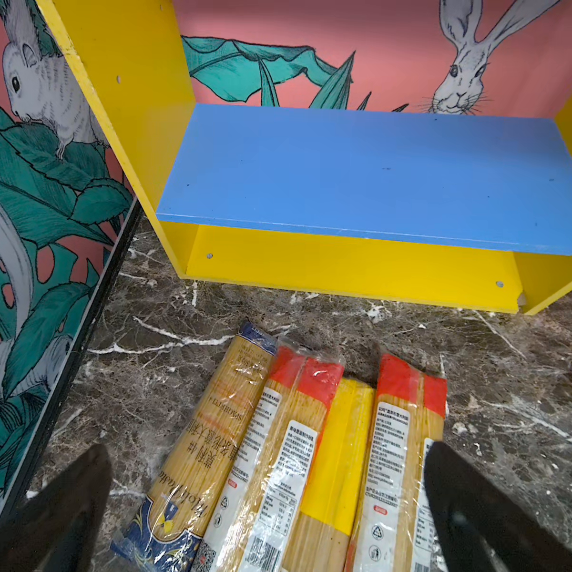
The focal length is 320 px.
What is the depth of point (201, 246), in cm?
51.2
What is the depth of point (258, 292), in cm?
48.2
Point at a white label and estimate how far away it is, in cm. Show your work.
Location: (269, 537)
Edge pixels: (263, 495), (298, 506)
Apparent span = √((298 − 263)² + (506 − 495)²) = 37 px
Physical span ≈ 3.6 cm
Distance = focal length × physical span ÷ apparent span = 320 × 3.6 ÷ 37 = 31.1 cm
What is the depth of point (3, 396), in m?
0.389
